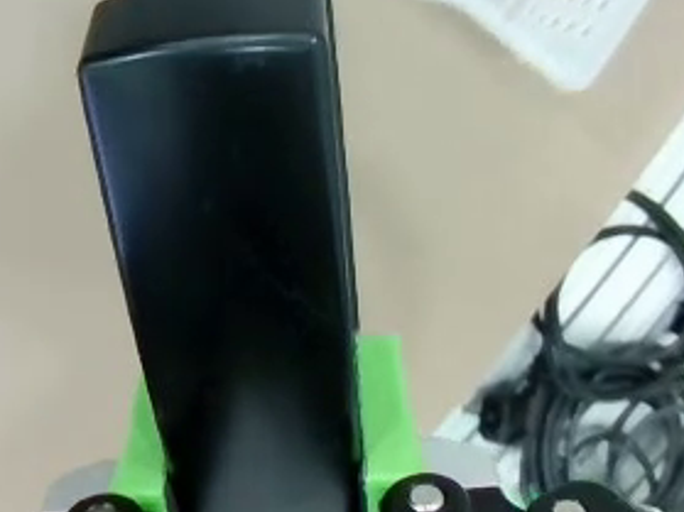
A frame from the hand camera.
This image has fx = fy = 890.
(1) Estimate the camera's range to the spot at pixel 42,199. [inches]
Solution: 14.2 in
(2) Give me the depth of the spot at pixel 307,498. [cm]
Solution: 12.5 cm
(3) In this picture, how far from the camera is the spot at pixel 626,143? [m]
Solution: 0.401 m
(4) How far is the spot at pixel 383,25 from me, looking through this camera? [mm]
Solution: 362 mm
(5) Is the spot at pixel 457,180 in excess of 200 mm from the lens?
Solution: yes
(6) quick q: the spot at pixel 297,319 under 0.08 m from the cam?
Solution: no
